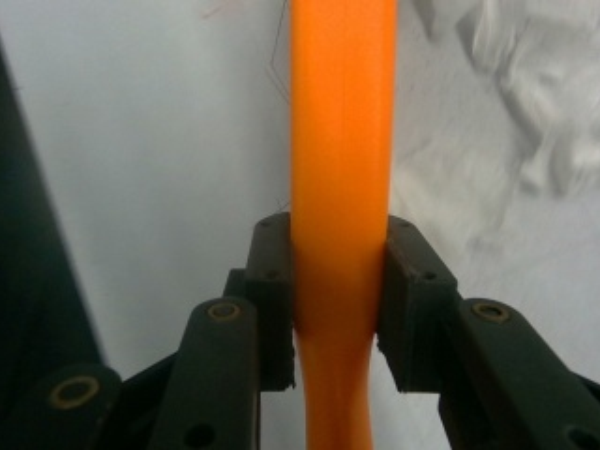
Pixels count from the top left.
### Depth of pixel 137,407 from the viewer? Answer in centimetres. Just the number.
6.3

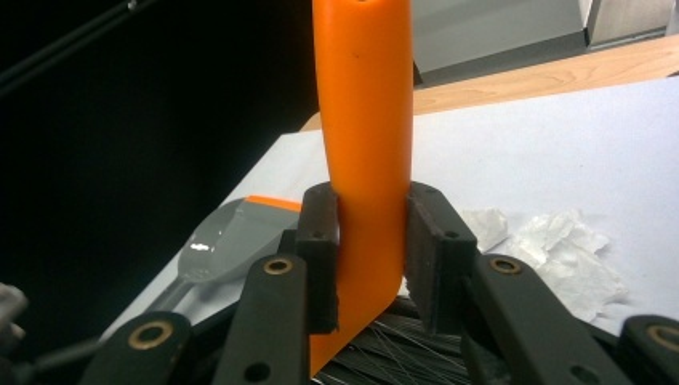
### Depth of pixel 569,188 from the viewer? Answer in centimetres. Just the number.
24.8

